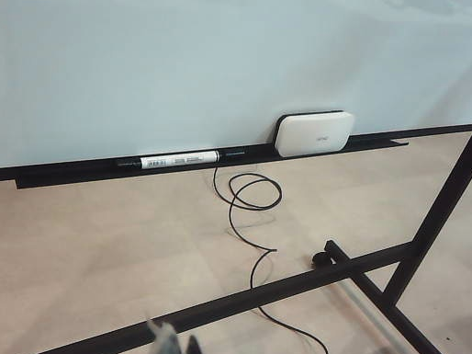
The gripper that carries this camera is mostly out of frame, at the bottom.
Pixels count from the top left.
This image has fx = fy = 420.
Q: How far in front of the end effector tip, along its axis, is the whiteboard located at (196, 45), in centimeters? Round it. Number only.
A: 42
